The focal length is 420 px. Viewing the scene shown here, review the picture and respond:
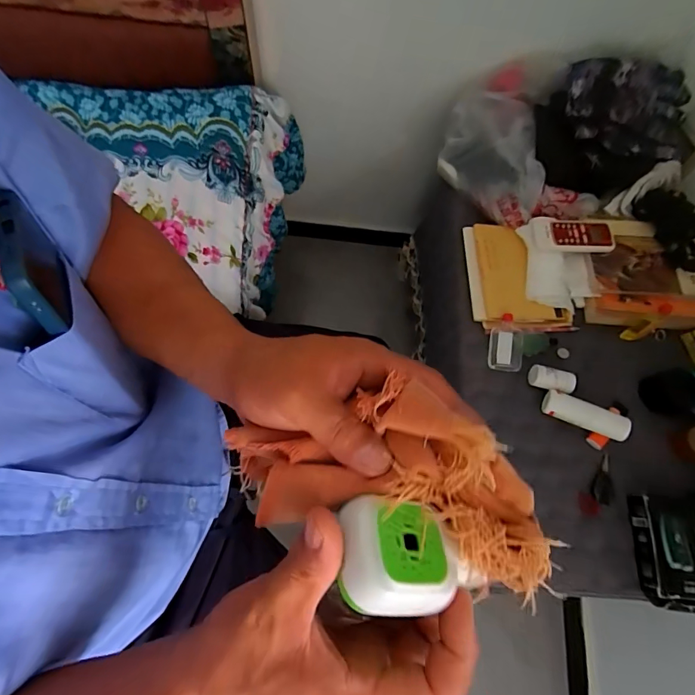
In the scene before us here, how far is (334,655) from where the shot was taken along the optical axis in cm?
20.2

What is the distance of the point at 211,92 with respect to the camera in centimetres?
71.8

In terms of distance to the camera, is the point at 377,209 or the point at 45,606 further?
the point at 377,209

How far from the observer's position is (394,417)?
21.9 centimetres

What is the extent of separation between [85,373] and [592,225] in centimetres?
75.4

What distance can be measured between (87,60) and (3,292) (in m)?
0.819

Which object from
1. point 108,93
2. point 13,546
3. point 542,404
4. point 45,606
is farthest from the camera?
point 108,93

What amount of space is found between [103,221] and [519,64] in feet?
2.490

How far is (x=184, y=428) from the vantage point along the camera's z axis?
38.8 cm

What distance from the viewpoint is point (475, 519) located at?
0.688 feet

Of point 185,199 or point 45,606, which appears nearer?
point 45,606

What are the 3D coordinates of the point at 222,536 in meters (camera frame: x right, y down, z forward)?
(-0.149, 0.222, 0.505)

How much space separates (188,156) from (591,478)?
83.8cm

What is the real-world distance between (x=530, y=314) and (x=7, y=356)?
68.9 centimetres

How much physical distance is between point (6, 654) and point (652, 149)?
996mm

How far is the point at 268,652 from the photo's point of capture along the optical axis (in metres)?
0.200

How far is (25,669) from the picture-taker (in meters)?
0.262

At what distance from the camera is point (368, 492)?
221mm

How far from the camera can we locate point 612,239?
708 mm

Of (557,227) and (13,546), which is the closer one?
(13,546)

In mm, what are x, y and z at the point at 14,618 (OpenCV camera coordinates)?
(-182, 147, 231)

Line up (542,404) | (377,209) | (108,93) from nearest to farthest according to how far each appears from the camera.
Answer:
(542,404) → (108,93) → (377,209)

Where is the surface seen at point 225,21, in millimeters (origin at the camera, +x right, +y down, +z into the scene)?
(-257, -688, 860)
